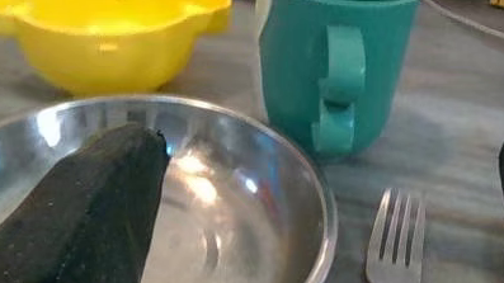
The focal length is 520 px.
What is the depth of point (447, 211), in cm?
25.4
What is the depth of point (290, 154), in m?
0.229
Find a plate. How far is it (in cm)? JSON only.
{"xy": [244, 235], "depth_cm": 21.3}
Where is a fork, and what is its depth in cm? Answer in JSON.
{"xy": [394, 267], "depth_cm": 21.6}
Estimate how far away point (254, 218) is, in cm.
21.7
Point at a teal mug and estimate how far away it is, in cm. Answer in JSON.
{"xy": [334, 15], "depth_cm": 22.1}
